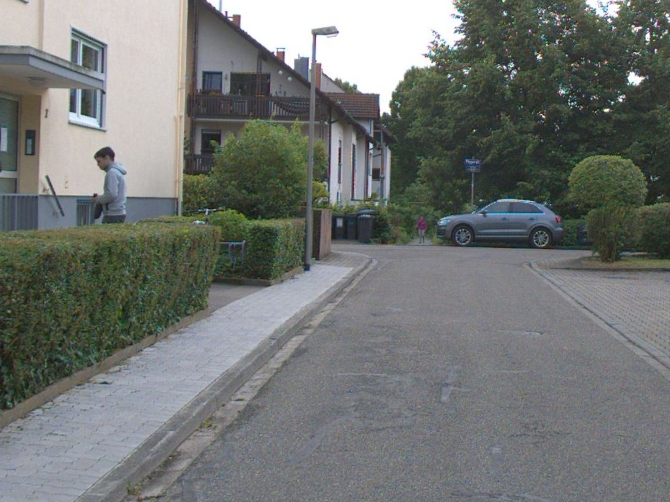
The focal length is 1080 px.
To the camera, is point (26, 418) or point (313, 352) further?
point (313, 352)

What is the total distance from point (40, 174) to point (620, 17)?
96.2 feet

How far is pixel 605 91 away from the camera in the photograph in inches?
1562

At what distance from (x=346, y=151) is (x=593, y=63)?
966 inches

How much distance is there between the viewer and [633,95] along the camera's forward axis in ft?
131

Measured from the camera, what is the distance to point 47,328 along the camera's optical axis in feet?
23.5

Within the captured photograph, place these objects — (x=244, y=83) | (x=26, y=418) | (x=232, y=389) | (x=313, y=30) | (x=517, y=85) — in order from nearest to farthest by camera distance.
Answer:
(x=26, y=418) → (x=232, y=389) → (x=313, y=30) → (x=517, y=85) → (x=244, y=83)

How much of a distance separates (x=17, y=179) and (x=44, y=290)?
350 inches

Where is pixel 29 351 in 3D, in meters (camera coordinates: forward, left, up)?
(6.92, 1.87, -0.58)

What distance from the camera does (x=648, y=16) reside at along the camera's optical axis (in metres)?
40.0

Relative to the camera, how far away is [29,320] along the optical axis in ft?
22.4

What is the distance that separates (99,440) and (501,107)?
1360 inches

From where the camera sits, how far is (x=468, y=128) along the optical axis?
130ft

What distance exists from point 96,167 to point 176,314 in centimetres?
752

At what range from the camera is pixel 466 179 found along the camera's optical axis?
4402cm

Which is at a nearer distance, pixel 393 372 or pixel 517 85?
pixel 393 372

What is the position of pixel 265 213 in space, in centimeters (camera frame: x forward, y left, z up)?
(2131, 133, 71)

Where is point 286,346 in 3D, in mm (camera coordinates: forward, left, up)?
(11416, 494, -948)

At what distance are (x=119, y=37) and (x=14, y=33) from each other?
4.47 metres

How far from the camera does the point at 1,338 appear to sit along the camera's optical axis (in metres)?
6.58

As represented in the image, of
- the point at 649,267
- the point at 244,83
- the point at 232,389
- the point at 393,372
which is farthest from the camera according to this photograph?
the point at 244,83

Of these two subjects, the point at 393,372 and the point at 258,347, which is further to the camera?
the point at 258,347

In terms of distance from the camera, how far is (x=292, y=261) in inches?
765
